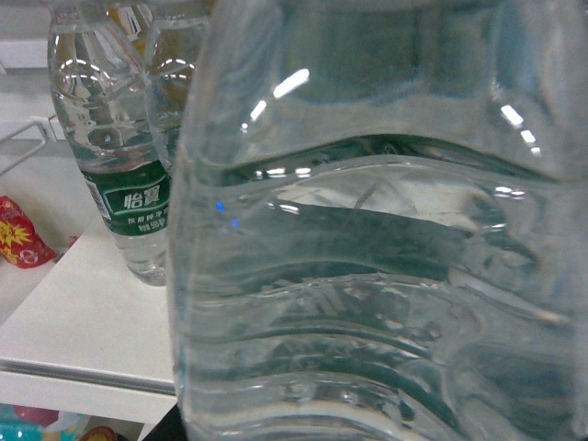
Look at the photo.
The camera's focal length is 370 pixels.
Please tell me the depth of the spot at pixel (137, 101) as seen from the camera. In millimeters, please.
217 mm
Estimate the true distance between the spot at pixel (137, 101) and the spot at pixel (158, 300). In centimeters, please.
16.1 cm
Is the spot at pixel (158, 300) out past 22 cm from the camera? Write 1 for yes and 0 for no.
1
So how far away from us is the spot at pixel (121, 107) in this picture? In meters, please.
0.215 m
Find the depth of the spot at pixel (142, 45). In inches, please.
8.6 in
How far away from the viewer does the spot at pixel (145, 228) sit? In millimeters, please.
264 mm
